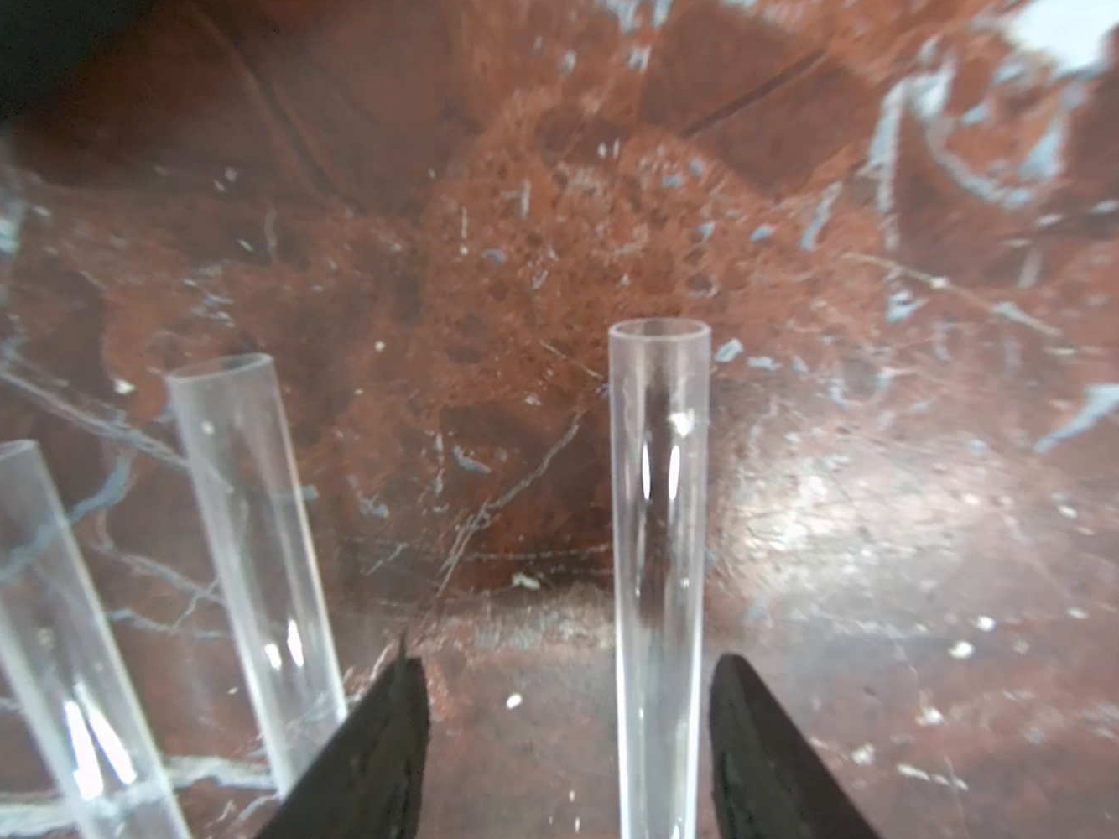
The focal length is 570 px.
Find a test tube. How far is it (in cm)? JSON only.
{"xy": [224, 393], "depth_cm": 9.9}
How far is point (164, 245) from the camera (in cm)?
9.5
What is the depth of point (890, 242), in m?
0.087
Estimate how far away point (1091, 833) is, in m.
0.111
